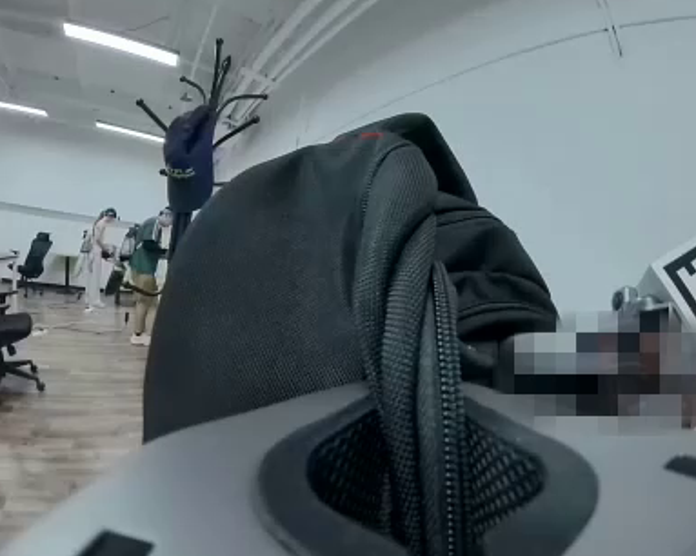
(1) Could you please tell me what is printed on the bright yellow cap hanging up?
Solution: The cap is dark blue, not yellow.
(2) Say how far the spot at (193, 115) is from the coat rack at (195, 129).
Solution: 0.040m
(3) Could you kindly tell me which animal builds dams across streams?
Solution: The beaver.
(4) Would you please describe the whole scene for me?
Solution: A large black fabric item with straps and a zipper fills the middle of the view, just beyond a smooth grey surface. Behind it is a bright indoor space with white walls, a wood-look floor and ceiling lights. On the left there are office chairs, a stand with a cap on it, and people standing in the background.
(5) the depth at the coat rack at (195, 129)?
Solution: 0.604m
(6) How far off is the spot at (540, 97) from the spot at (613, 275)?
Solution: 0.757m
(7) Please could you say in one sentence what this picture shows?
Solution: It shows a close view of a black fabric item with straps in a bright, office-like room with people in the background.
